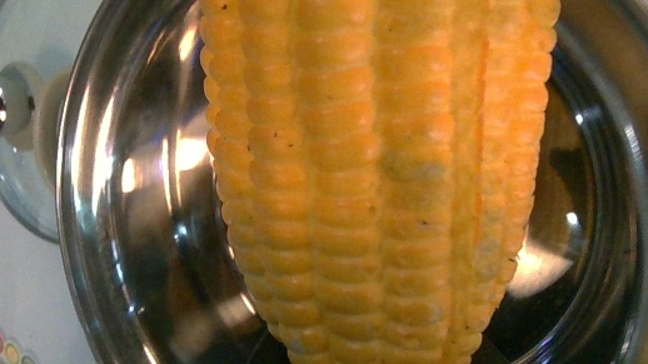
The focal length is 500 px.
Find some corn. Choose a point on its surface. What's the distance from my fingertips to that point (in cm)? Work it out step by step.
Where the fingertips would meet: pixel (363, 288), depth: about 10.0 cm
Corn: pixel (380, 6), depth: about 5.7 cm
Forward = object depth - fingertip depth = 5.7 - 10.0 = -4.3 cm
Right of the fingertips: about -0.1 cm
Down from the fingertips: about -4.2 cm
Total distance = sqrt(forward^2 + right^2 + down^2) = sqrt((-4.3)^2 + (-0.1)^2 + (-4.2)^2) = 6.0 cm
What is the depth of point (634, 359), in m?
0.128
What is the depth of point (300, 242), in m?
0.064
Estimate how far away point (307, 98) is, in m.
0.060
